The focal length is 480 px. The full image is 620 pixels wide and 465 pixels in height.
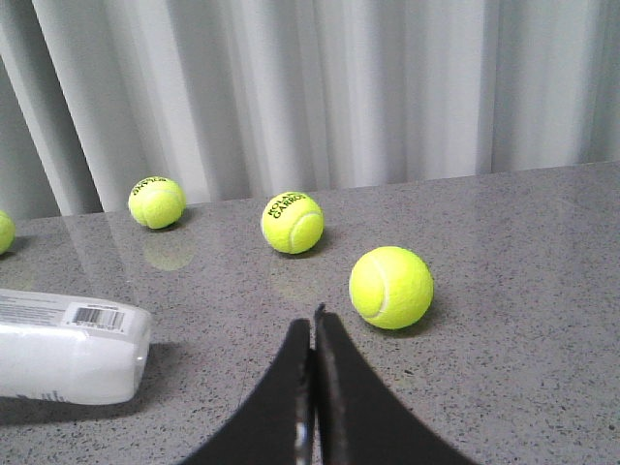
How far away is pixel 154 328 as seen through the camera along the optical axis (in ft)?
1.424

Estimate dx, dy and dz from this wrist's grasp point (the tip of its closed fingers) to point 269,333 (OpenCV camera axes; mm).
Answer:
(-35, 64, 291)

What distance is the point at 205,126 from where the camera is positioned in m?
0.660

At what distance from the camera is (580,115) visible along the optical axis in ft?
2.099

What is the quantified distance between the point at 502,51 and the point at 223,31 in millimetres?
364

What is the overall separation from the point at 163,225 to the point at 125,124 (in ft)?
0.565

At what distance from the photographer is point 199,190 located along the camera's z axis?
699mm

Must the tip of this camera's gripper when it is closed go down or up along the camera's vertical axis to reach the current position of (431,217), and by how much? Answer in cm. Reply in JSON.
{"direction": "up", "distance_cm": 3.6}

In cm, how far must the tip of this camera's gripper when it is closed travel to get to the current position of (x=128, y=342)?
26.2

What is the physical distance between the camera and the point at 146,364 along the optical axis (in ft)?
1.285

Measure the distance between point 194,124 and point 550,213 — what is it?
0.457m

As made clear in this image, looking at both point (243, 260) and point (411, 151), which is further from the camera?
point (411, 151)

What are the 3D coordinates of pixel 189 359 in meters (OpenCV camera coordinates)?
(-0.096, 0.113, 0.391)

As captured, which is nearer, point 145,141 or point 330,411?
point 330,411

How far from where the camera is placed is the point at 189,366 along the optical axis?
383 millimetres

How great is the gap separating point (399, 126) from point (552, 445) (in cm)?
46.7

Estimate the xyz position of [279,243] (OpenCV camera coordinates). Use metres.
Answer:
(-0.029, 0.024, 0.502)

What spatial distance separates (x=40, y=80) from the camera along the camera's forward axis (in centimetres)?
64.6

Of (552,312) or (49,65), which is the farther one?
(49,65)

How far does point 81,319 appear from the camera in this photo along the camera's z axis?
13.09 inches

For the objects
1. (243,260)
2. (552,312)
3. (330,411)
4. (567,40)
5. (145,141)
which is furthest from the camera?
(145,141)

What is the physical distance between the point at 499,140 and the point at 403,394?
1.541 feet

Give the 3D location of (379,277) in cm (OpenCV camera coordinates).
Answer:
(5.6, 4.3, 36.7)

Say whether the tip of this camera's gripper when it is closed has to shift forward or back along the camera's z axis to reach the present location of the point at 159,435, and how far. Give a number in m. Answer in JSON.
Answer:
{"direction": "forward", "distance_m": 0.210}

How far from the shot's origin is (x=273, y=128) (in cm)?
65.9

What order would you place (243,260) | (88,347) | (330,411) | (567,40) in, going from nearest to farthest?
(330,411) < (88,347) < (243,260) < (567,40)

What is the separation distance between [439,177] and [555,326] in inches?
13.76
